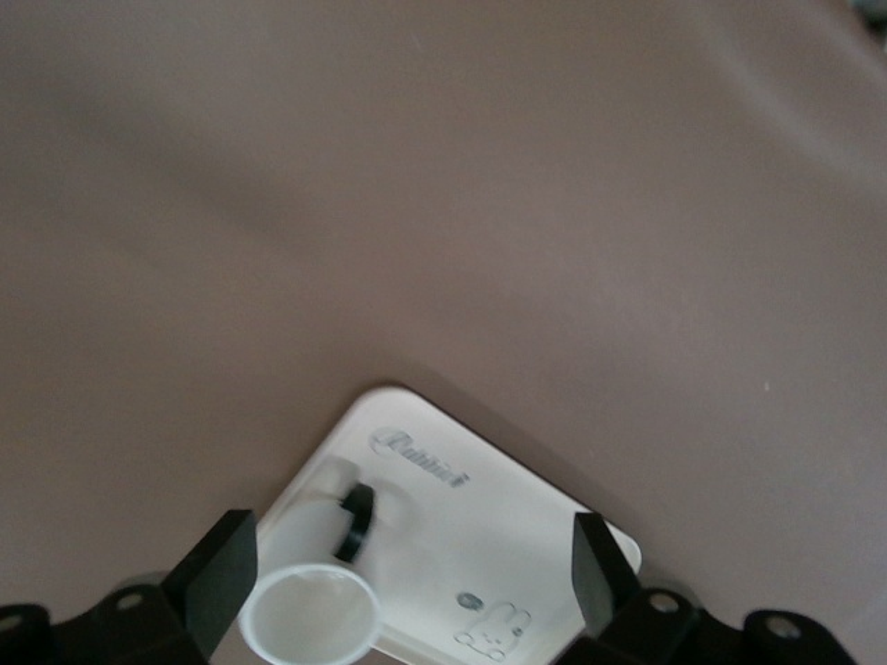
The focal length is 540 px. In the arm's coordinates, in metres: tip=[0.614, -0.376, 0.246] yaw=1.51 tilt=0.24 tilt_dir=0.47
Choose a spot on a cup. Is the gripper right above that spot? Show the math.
Cup: pixel (312, 613)
Going straight down, the gripper lands at: (391, 325)
Gap right in the picture ≈ -0.073 m
Gap up in the picture ≈ -0.215 m
Picture right, in the arm's axes = (cos(yaw), sin(yaw)) = (cos(1.51), sin(1.51)) = (0.061, 0.998)
Picture up, in the arm's axes = (-sin(yaw), cos(yaw)) = (-0.998, 0.061)
Move = gap right · picture right + gap up · picture up = -0.073 · (0.061, 0.998) + (-0.215) · (-0.998, 0.061) = (0.210, -0.086) m
New position = tip + move = (0.614, -0.376) + (0.210, -0.086) = (0.824, -0.462) m
Distance to move = √(0.210² + (-0.086)²) = 0.227 m
Lined up (within 0.02 m)? 0.227 ≥ 0.02, so no
